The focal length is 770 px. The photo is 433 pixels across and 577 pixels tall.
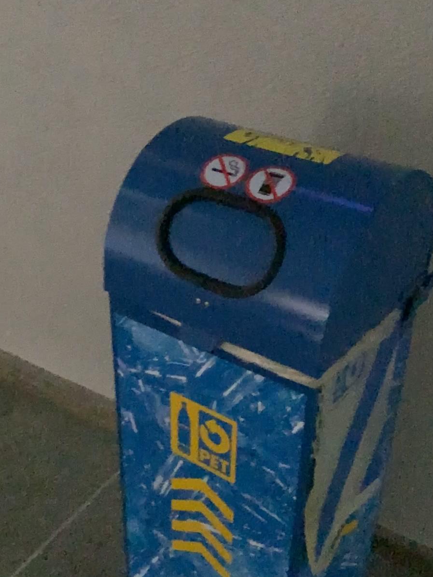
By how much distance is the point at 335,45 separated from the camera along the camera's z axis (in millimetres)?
1383

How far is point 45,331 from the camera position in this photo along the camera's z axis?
224cm

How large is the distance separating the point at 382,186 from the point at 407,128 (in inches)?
16.3

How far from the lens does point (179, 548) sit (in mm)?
1375

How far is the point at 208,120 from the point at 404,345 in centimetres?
50

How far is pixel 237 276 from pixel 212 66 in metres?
0.66

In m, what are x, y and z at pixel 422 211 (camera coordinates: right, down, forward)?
(0.30, -0.11, 1.14)

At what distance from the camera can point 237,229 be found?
104 cm

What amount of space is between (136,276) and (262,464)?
13.2 inches

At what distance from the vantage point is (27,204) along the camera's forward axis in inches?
79.9

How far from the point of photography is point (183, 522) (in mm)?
1337

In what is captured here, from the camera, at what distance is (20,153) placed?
6.44ft

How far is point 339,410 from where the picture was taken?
1122 mm

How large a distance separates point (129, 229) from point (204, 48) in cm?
58

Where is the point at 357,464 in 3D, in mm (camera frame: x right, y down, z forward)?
(241, 303, 1318)

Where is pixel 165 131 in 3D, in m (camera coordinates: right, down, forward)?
(-0.08, -0.24, 1.17)

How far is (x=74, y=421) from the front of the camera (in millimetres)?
2228
